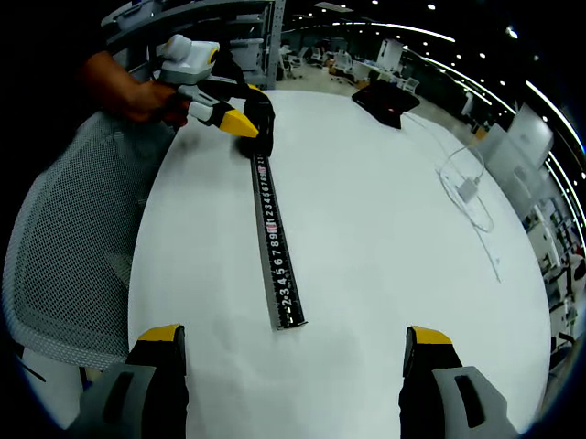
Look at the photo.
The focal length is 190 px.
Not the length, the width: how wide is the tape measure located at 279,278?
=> Something like 2.7cm.
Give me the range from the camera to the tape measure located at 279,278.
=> 17.5cm from the camera.
